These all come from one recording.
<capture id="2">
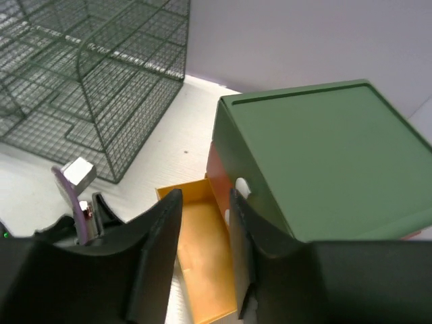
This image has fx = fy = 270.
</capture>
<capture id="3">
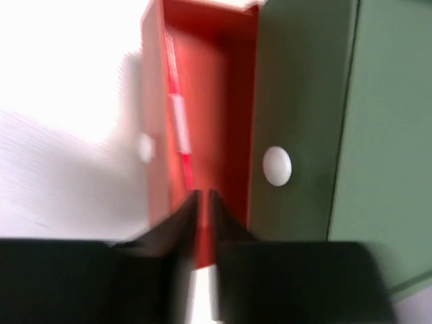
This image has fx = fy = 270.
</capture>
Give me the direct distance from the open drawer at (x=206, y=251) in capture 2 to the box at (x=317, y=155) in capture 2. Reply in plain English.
Looks like 23.4 centimeters.
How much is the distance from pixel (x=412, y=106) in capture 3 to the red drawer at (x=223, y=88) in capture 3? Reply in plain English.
Around 14.7 centimeters, point to point.
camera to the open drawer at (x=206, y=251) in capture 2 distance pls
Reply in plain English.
It's about 40.0 centimeters away.
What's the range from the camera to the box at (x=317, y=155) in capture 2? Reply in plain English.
Looks like 24.5 centimeters.
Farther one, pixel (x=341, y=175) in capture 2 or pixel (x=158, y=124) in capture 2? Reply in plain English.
The more distant is pixel (x=158, y=124) in capture 2.
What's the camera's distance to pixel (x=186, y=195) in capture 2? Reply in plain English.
42.1 centimeters from the camera.
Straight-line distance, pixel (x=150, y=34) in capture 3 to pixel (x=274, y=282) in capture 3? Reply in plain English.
Roughly 17.8 centimeters in a straight line.
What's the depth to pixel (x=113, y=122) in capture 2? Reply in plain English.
I'd estimate 51.9 centimeters.
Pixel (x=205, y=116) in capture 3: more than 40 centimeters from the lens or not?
Nope.
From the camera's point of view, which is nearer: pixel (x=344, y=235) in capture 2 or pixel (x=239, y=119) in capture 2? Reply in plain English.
The closer one is pixel (x=344, y=235) in capture 2.
